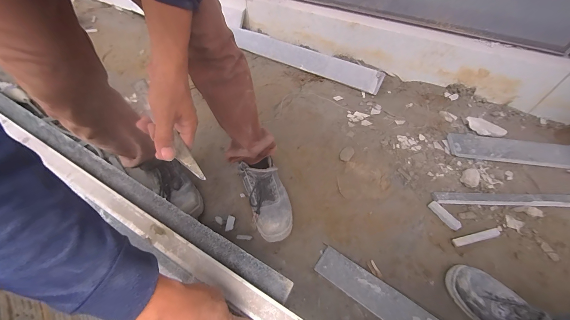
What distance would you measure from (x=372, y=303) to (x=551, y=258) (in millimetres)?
516

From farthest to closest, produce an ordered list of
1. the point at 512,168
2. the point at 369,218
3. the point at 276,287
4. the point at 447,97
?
the point at 447,97 > the point at 512,168 > the point at 369,218 > the point at 276,287

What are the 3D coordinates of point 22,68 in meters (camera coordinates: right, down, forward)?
(-0.354, -0.123, 0.326)

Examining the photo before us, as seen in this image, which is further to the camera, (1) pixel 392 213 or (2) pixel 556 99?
(2) pixel 556 99

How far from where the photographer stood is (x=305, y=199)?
0.743m

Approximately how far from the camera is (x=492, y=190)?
29.65 inches

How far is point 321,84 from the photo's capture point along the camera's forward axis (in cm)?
107.9

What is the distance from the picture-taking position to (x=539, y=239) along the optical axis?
0.676m

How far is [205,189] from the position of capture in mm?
776

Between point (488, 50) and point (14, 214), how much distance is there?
1.284 meters

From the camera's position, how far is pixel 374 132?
0.887m

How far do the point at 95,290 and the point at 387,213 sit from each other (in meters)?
0.688

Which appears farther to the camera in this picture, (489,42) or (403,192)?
(489,42)

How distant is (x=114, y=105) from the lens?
43.3 cm

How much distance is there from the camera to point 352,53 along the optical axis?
1124mm

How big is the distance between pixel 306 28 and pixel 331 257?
1034mm

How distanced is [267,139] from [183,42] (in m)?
0.328

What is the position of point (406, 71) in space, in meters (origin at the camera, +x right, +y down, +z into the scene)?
(0.519, -0.380, 1.040)

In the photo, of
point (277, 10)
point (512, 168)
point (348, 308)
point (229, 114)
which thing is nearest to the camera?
point (229, 114)

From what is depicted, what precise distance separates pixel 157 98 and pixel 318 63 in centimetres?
91.4

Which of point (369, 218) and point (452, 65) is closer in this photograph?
point (369, 218)

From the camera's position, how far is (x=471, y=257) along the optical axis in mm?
631

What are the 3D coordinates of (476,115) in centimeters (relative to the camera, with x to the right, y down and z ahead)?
(74.7, -17.4, 94.5)
